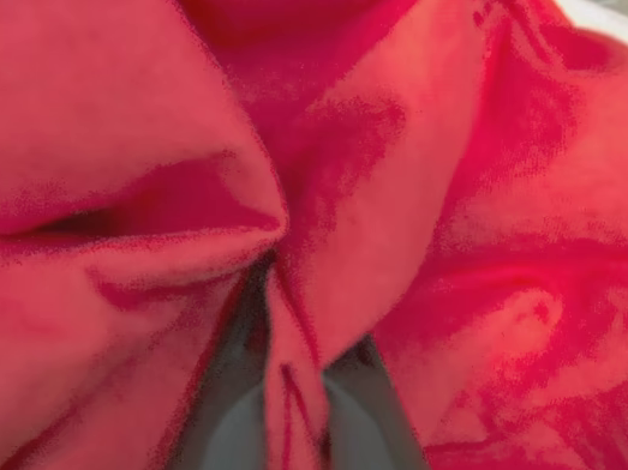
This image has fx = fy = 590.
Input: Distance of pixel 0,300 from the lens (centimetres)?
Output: It's 7.2 centimetres away.
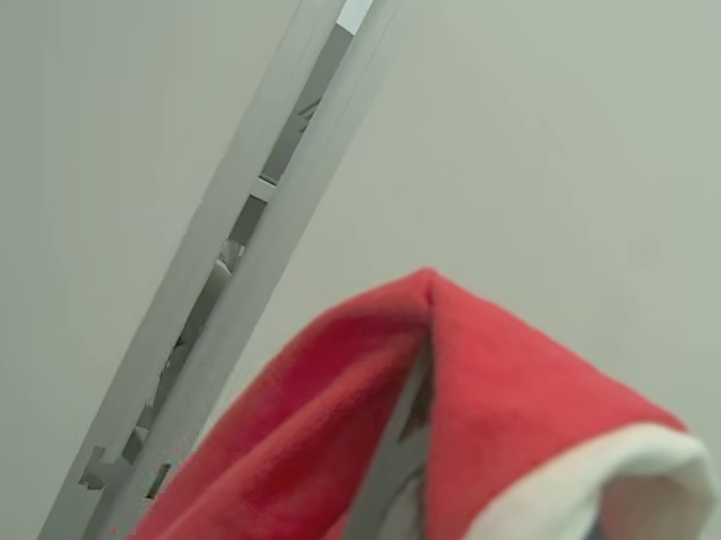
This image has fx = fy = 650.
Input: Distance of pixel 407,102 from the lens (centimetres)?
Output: It's 59.7 centimetres away.
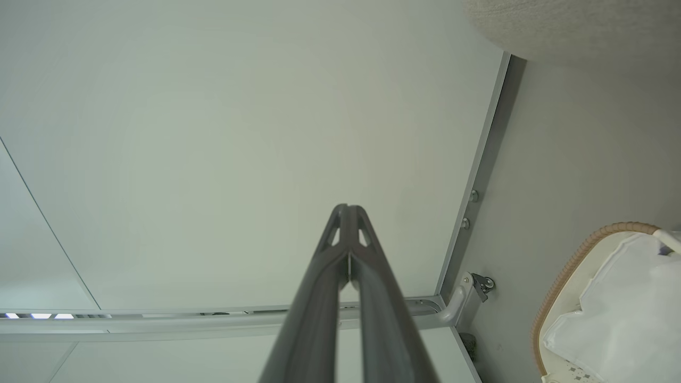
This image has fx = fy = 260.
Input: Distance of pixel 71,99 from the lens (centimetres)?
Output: It's 54.9 centimetres away.
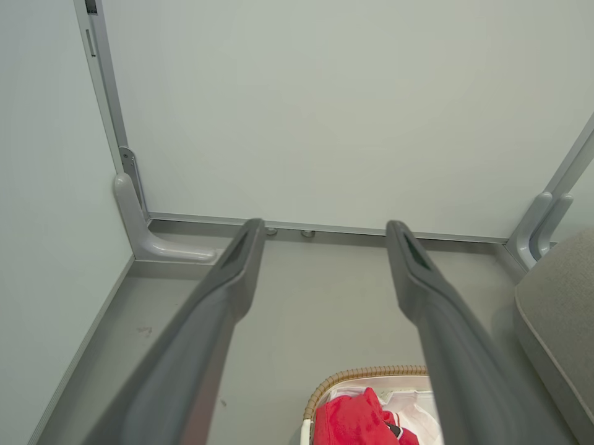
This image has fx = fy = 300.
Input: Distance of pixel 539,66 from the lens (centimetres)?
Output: It's 52.0 centimetres away.
